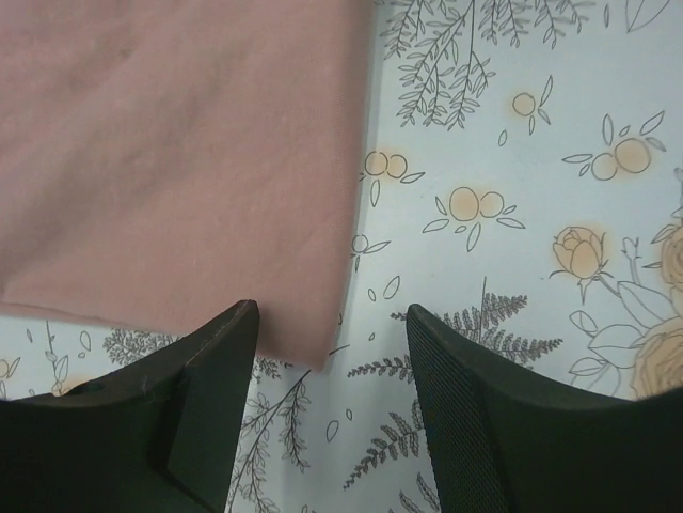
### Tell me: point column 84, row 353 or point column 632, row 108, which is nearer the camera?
point column 632, row 108

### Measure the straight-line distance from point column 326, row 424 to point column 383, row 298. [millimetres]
54

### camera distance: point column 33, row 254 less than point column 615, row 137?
nope

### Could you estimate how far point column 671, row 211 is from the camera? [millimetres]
145

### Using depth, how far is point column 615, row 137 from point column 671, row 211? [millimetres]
32

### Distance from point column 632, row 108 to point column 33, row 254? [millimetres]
248

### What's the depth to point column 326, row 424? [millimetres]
161

